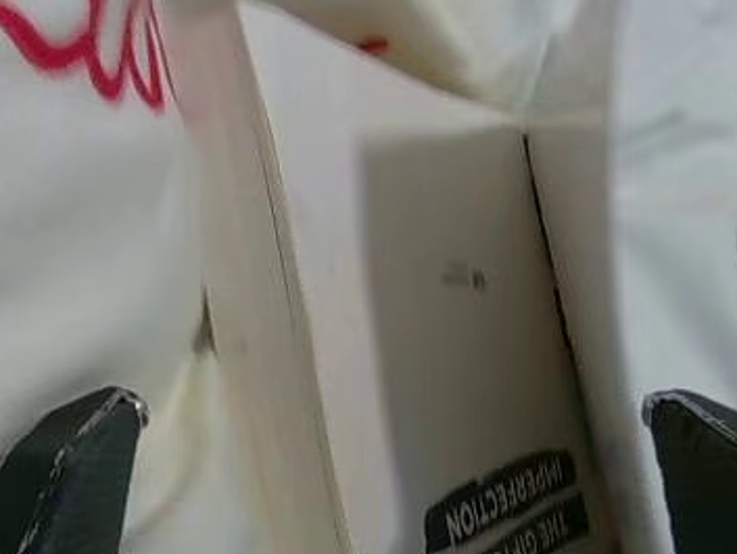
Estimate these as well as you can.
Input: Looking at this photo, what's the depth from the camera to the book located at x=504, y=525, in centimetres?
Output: Around 15.1 centimetres.
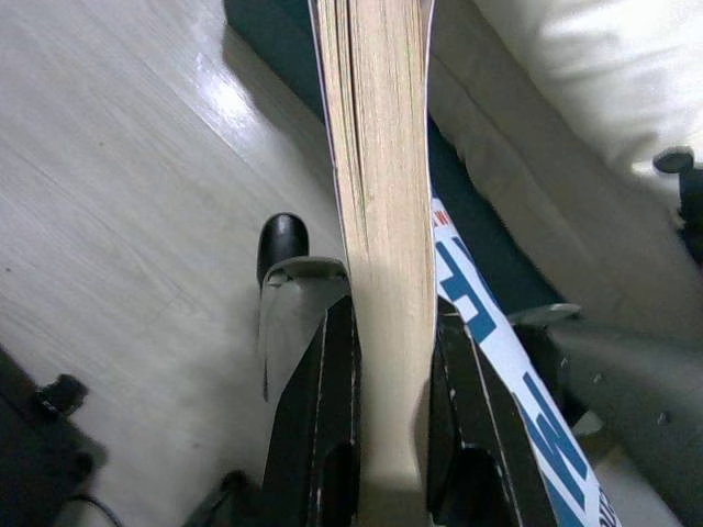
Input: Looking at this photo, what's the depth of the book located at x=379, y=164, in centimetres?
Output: Around 7.8 centimetres.
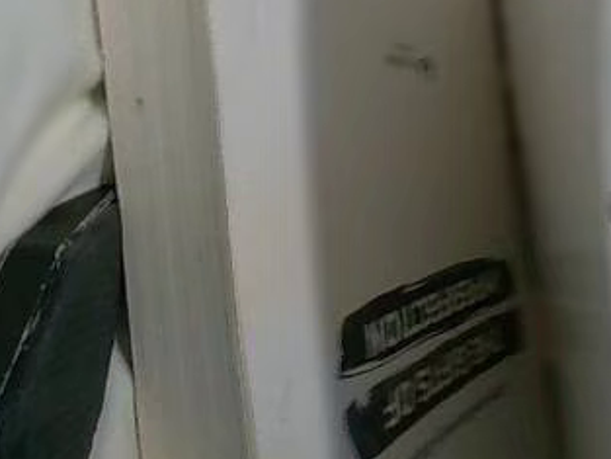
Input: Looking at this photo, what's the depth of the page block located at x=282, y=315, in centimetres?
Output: Around 10.2 centimetres.
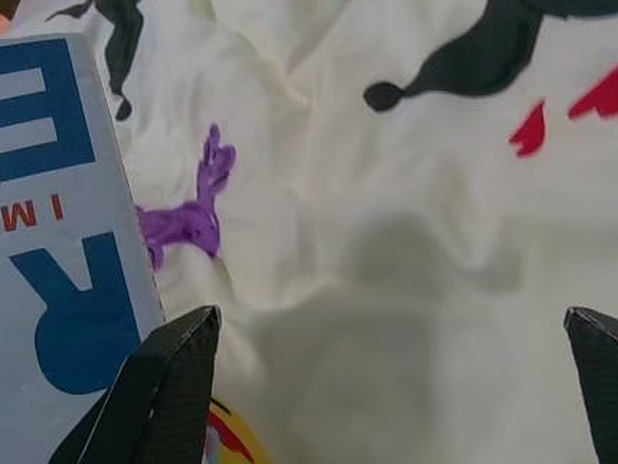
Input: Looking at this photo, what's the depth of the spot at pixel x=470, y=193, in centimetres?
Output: Around 19.4 centimetres.
